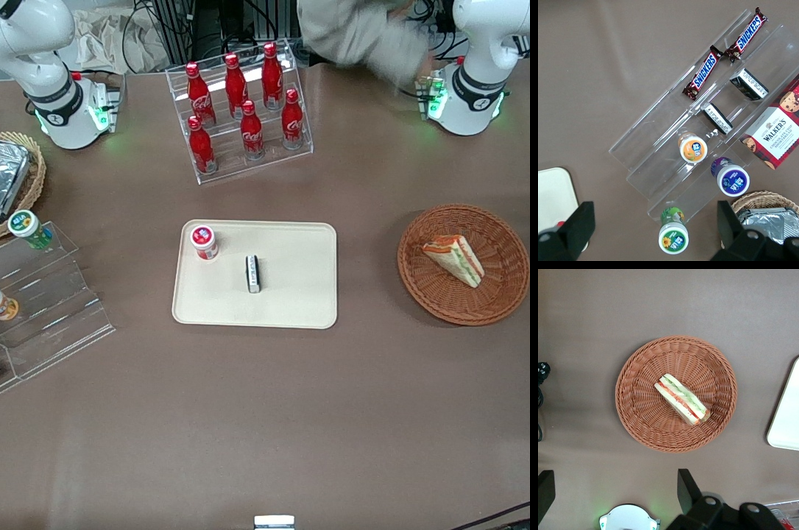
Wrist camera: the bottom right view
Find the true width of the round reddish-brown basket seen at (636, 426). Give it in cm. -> 29.2
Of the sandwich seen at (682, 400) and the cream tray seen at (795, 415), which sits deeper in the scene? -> cream tray
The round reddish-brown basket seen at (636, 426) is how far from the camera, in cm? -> 55.3
